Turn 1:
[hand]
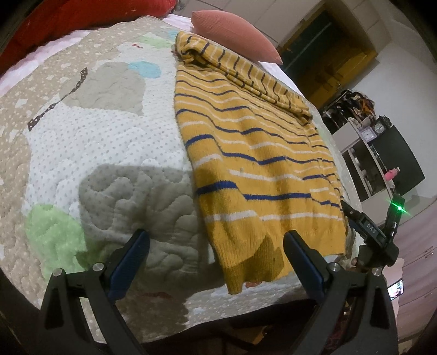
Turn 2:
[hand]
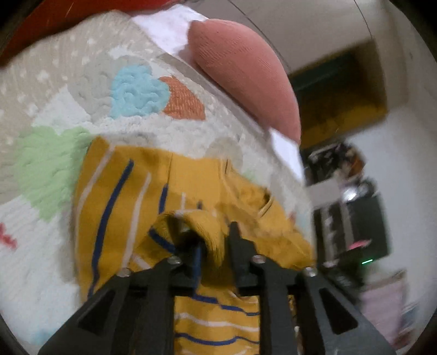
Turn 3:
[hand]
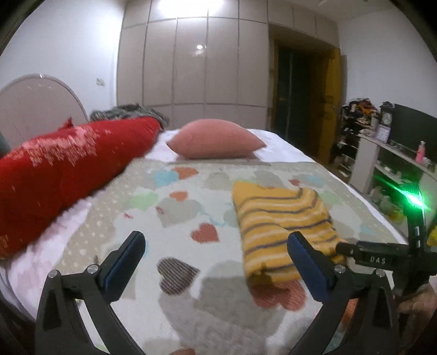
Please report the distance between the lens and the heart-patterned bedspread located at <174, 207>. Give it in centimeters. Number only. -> 41.5
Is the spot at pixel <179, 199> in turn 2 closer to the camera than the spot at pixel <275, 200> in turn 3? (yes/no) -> yes
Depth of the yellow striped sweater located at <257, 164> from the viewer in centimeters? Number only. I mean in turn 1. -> 16.7
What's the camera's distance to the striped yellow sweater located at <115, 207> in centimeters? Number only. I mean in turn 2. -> 10.7
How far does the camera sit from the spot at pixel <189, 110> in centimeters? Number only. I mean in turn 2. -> 24.3
